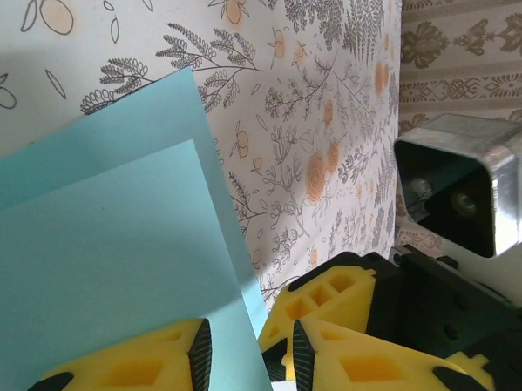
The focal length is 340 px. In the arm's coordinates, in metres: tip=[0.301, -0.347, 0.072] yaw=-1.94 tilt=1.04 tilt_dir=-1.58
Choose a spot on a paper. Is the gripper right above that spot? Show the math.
Paper: at (108, 259)
Going straight down, the gripper lands at: (123, 294)
Offset right in the picture ~ -0.028 m
Offset up in the picture ~ 0.025 m
Picture right, in the arm's axes = (cos(yaw), sin(yaw)) = (cos(-1.94), sin(-1.94)) = (-0.361, -0.933)
Picture up, in the arm's axes = (-sin(yaw), cos(yaw)) = (0.933, -0.361)
Move = offset right * picture right + offset up * picture up = -0.028 * (-0.361, -0.933) + 0.025 * (0.933, -0.361) = (0.033, 0.017) m
New position = tip + move = (0.301, -0.347) + (0.033, 0.017) = (0.334, -0.330) m
Distance to move = sqrt(0.033**2 + 0.017**2) = 0.037 m
Lined up (within 0.02 m)? 0.037 >= 0.02, so no
